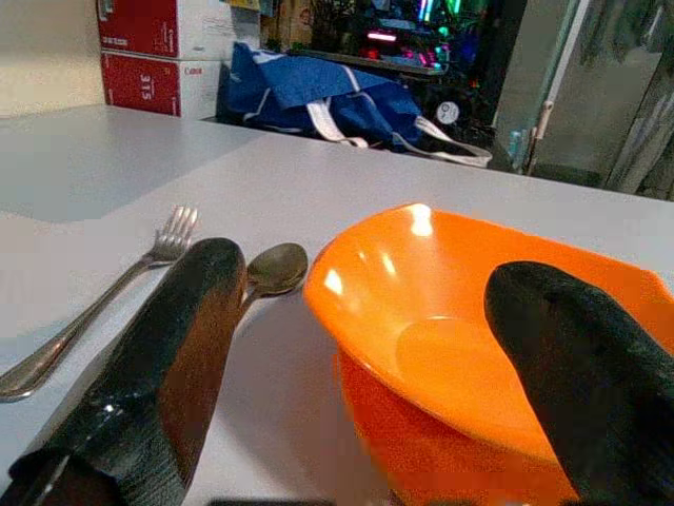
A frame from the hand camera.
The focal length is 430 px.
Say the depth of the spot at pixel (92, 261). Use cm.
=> 28.2 centimeters
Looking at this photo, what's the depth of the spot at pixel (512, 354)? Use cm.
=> 9.4 centimeters
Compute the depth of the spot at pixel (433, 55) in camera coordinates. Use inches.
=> 43.4 inches
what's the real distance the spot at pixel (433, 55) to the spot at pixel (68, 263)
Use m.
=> 1.060 meters
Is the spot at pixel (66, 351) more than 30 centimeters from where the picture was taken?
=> no
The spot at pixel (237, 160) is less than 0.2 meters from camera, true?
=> no
